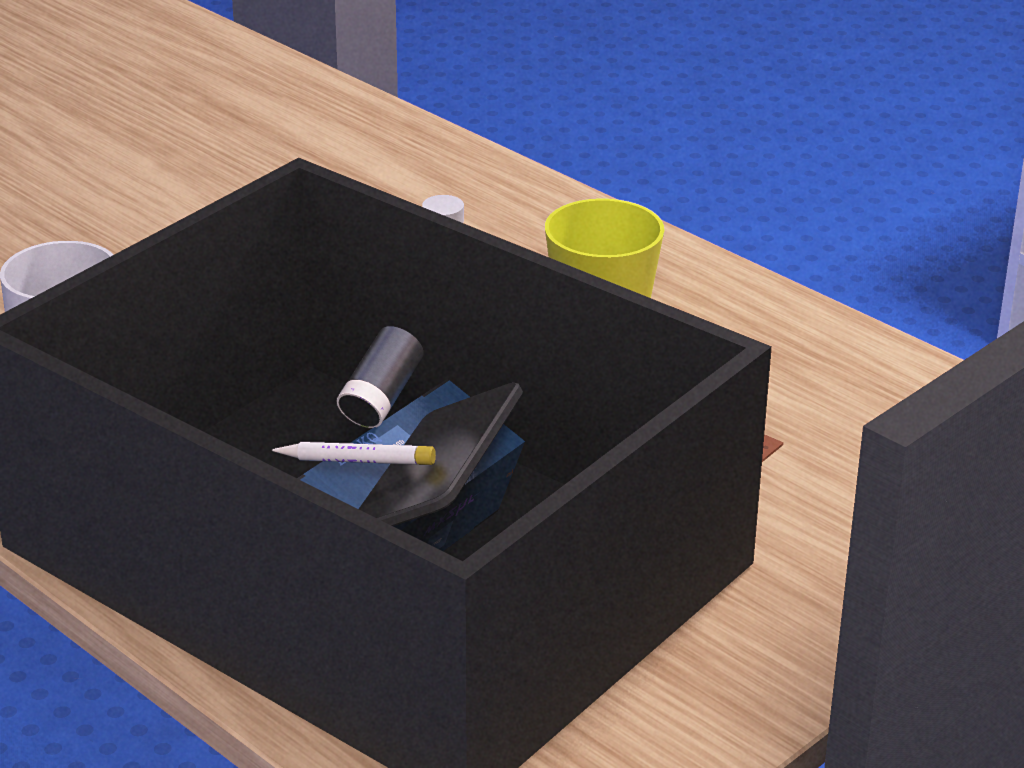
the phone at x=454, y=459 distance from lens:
1.36 m
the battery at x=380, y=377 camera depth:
1.45 m
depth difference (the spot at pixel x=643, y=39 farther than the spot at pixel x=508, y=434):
2.21 m
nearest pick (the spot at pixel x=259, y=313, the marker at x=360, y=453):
the marker at x=360, y=453
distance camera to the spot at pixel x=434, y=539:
1.46 m
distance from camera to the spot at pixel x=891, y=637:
0.90 m
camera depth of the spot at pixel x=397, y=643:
1.27 m
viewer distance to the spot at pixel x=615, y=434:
1.51 m
